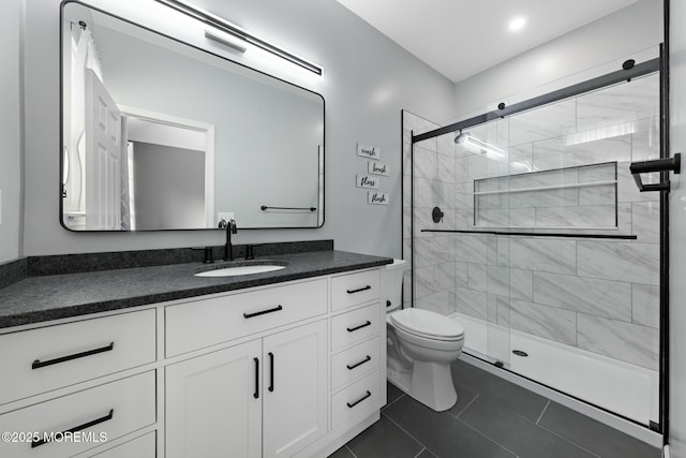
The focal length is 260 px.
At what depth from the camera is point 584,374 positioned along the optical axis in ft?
6.12

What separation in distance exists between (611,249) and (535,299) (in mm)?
693

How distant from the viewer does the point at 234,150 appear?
1.52 m

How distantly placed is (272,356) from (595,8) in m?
3.27

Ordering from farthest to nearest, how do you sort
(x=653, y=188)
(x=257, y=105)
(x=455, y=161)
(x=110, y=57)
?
(x=455, y=161)
(x=257, y=105)
(x=110, y=57)
(x=653, y=188)

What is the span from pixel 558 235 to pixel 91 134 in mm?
2724

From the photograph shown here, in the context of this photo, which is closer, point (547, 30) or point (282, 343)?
point (282, 343)

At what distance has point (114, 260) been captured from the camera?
3.83 feet

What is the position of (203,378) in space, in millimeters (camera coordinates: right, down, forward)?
(-486, 517, 899)

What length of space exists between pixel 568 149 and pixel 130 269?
126 inches

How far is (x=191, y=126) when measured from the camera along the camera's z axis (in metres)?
1.38

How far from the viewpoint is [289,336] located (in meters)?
1.12

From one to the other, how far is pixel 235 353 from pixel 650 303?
2775 millimetres

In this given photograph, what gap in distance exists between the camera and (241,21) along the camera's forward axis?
5.01 feet

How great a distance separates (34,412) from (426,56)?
10.9 ft

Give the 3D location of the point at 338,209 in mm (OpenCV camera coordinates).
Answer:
(-37, -148, 1988)

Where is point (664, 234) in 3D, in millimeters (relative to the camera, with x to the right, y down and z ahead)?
(1500, 25, 1209)

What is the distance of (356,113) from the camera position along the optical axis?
2.10 metres

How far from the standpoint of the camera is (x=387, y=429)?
1451mm

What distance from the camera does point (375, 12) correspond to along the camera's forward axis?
80.8 inches

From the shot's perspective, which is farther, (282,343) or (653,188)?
(282,343)

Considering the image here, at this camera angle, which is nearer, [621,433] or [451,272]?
[621,433]

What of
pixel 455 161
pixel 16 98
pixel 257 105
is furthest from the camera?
pixel 455 161
